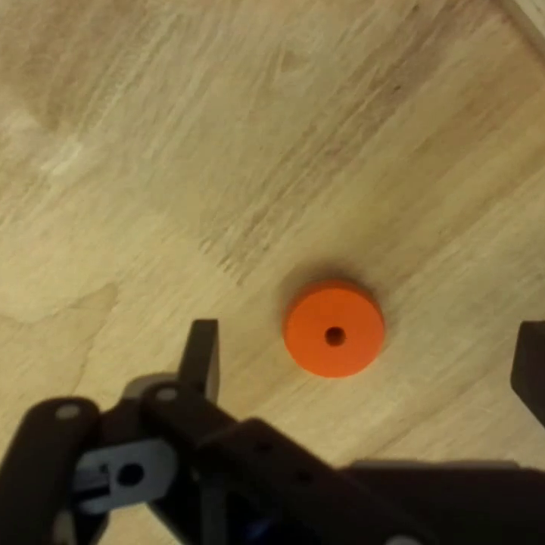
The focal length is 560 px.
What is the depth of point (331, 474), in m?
0.085
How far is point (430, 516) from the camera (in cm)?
8.3
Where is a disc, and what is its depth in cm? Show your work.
Pixel: (316, 336)
Endpoints: (282, 328), (384, 328)
Size in pixels = 384 - 282 = 102 px
Actual size ≈ 3.6 cm
Distance = focal length · actual size / size in pixels = 560 · 3.6 / 102 = 19.8 cm
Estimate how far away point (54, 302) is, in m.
0.215
